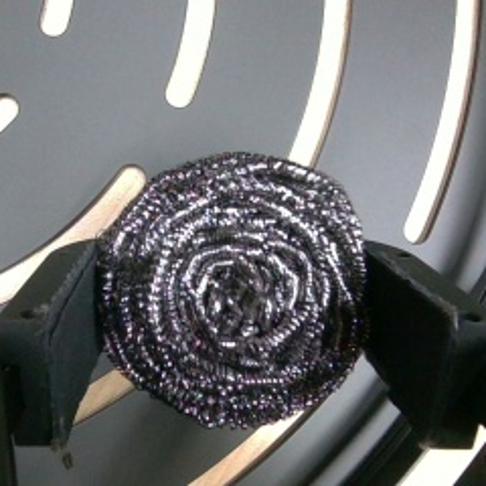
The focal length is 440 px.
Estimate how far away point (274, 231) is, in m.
0.077
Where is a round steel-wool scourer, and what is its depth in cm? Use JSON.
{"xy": [231, 262], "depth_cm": 7.5}
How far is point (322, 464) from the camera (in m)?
0.131
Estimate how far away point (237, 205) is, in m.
0.077
